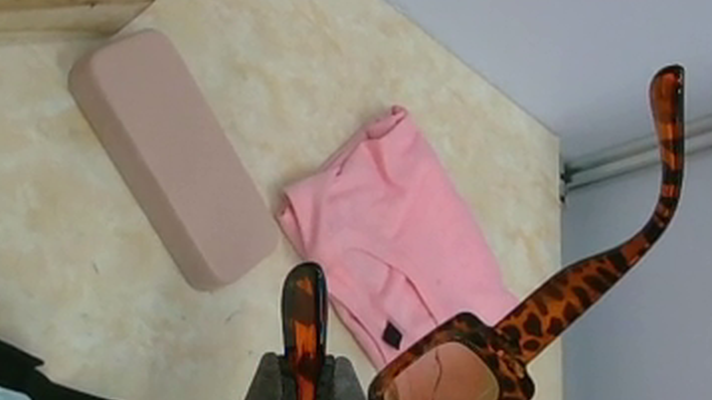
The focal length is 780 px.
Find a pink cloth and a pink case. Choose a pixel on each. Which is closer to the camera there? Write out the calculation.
Pink cloth: at (400, 247), depth ~ 63.0 cm
Pink case: at (134, 88), depth ~ 46.9 cm
Depths: 46.9 < 63.0
Closer: pink case
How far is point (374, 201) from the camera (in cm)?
61.9
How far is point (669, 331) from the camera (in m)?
0.803
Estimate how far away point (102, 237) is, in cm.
46.6
